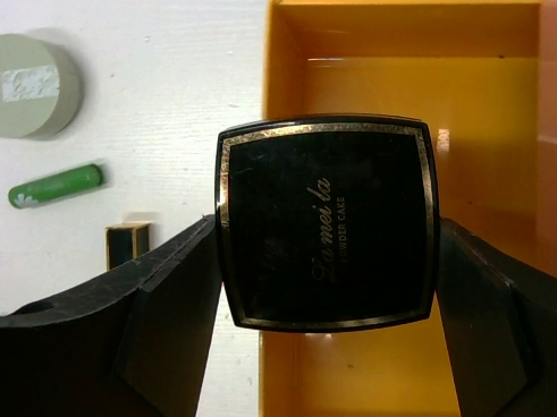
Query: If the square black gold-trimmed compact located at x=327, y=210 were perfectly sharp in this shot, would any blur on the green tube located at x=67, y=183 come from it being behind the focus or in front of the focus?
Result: behind the focus
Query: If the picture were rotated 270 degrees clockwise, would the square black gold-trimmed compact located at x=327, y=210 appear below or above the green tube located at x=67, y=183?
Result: above
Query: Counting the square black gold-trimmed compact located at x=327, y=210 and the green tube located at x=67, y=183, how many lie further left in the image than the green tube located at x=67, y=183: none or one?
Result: none
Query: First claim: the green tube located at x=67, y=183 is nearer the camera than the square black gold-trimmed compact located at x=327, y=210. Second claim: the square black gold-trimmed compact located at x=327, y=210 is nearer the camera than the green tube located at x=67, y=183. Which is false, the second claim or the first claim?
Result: the first claim
